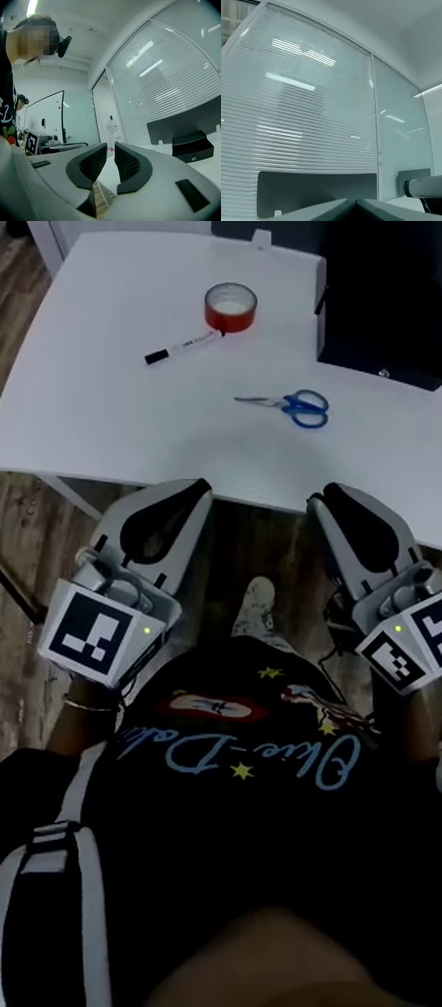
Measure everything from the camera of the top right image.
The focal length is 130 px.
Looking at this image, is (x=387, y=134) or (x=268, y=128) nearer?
(x=268, y=128)

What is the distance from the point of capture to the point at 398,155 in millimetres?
1091

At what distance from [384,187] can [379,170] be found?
0.162 metres

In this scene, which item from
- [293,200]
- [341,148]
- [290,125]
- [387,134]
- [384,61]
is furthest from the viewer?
[384,61]

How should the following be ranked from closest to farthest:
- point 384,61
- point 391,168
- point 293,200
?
1. point 293,200
2. point 391,168
3. point 384,61

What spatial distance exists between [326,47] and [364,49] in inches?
20.81

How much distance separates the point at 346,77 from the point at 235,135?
917 millimetres

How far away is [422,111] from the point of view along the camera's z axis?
1.710 metres

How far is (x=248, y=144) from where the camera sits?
607 mm

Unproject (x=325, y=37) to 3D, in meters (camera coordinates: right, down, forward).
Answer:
(-0.077, -0.702, 1.206)

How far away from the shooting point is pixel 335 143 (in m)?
0.839

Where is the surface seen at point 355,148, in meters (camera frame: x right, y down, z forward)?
(0.167, 0.275, 0.895)

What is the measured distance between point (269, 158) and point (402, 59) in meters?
2.313

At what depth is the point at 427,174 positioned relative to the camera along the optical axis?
3.872ft

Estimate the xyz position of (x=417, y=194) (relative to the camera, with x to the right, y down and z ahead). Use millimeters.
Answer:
(104, 102, 113)

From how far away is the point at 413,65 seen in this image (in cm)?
215.8

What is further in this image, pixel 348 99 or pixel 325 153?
pixel 348 99

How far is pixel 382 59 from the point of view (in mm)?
1565

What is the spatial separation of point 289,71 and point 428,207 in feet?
3.192

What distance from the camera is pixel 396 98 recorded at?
55.85 inches

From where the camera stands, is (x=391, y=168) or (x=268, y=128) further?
(x=391, y=168)

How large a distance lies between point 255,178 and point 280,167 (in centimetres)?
13.7

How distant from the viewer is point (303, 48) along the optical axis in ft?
3.380
